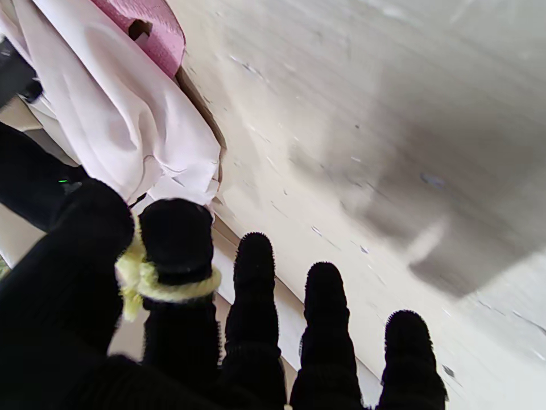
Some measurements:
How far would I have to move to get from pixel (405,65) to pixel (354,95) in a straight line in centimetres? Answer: about 2.3 cm
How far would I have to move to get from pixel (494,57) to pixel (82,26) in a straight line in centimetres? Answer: about 19.8 cm
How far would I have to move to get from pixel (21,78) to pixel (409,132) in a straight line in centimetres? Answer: about 22.8 cm
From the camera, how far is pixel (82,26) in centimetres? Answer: about 17.2 cm
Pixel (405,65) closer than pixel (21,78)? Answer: yep
